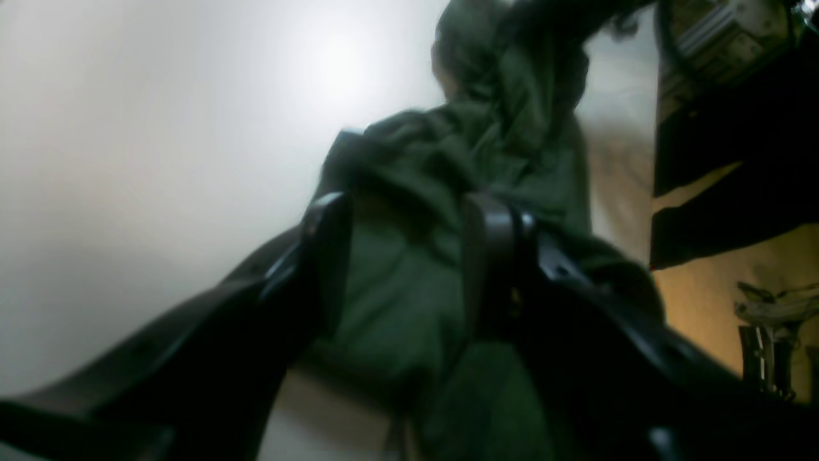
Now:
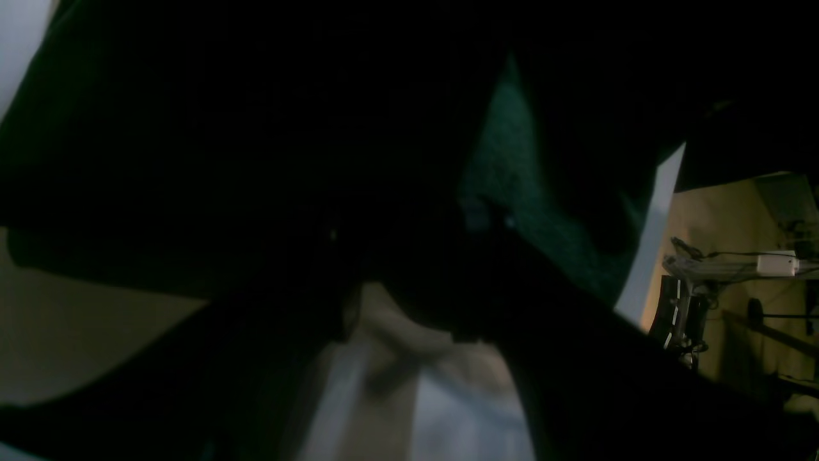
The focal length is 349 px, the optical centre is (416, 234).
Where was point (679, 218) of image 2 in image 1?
[738, 258]
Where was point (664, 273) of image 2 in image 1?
[740, 323]
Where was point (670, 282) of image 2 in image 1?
[749, 333]
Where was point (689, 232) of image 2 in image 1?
[753, 271]
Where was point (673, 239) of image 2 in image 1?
[738, 284]
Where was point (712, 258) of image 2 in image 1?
[783, 297]
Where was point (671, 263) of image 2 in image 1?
[743, 311]
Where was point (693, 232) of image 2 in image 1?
[758, 271]
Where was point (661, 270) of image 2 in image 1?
[735, 320]
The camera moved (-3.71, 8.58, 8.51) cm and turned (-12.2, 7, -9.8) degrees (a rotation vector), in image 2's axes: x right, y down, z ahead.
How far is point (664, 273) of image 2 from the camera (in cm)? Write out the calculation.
Match in image 1: (740, 323)
Lens distortion: small
Corrected for the turn = (740, 323) rotated by (12.2, -7, 9.8) degrees = (647, 286)
Disparity in x = 647 - 664 = -17 px
Pixels from centre = 647 - 416 = 231 px
Depth = (focal length * move right - pixels from centre * move ahead) / disparity = (349 * (-3.71) - 231 * 8.51) / (-17) = (-1294.79 - 1965.81) / (-17) = -3260.6 / (-17) = 191.8 cm
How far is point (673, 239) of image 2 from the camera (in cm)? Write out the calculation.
Match in image 1: (738, 284)
Lens distortion: small
Corrected for the turn = (738, 284) rotated by (12.2, -7, 9.8) degrees = (656, 253)
Disparity in x = 656 - 673 = -17 px
Pixels from centre = 656 - 416 = 240 px
Depth = (focal length * move right - pixels from centre * move ahead) / disparity = (349 * (-3.71) - 240 * 8.51) / (-17) = (-1294.79 - 2042.4) / (-17) = -3337.19 / (-17) = 196.3 cm
